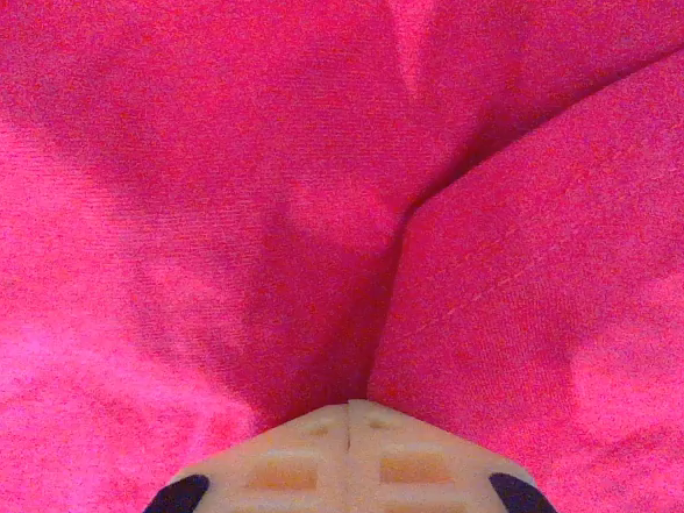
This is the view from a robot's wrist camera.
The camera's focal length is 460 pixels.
sensor-to-surface at (101, 209) distance ... 0.075 m
farther one between the surface at (114, 40) and the surface at (658, 468) ... The surface at (658, 468)
camera-to-surface at (578, 143) distance ... 0.084 m
the surface at (200, 197) depth estimate ... 0.076 m
depth at the surface at (424, 144) ... 0.085 m
distance camera to the surface at (551, 68) ... 0.082 m
the surface at (578, 143) to the surface at (200, 197) dist ... 0.070 m
